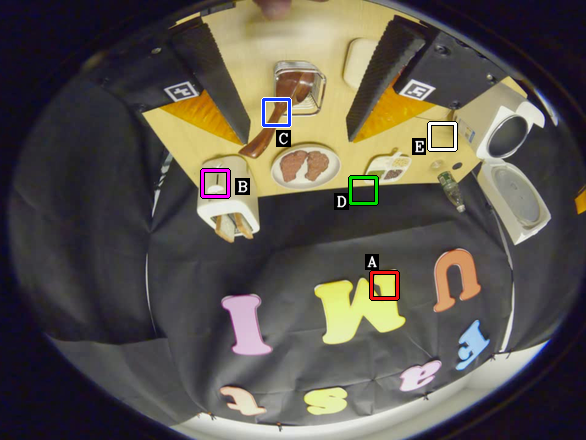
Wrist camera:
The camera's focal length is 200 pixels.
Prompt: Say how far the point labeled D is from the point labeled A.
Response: 18.2 inches

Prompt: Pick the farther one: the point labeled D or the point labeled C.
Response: the point labeled D

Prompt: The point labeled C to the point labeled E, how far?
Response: 20.5 inches

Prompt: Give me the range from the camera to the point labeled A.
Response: 26.8 inches

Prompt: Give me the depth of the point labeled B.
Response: 16.0 inches

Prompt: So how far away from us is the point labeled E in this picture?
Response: 16.4 inches

